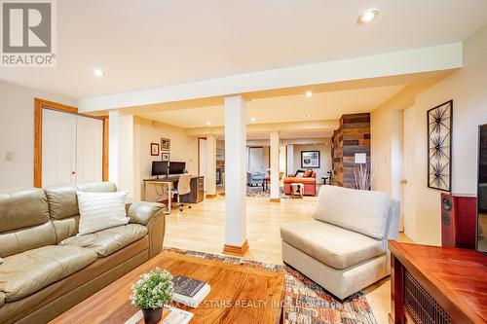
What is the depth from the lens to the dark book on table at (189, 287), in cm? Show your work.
Edge pixels: (173, 278), (204, 285)
True size parallel to the image plane ≈ 19.0 cm
Apparent size = √((204 - 173)² + (285 - 278)²) = 32 px
Focal length ≈ 190 px
Depth = focal length × true size / apparent size = 190 × 19.0 / 32 = 112.8 cm
